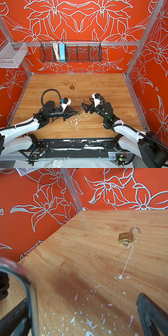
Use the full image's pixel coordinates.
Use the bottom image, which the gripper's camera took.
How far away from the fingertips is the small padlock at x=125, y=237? 34.2 centimetres
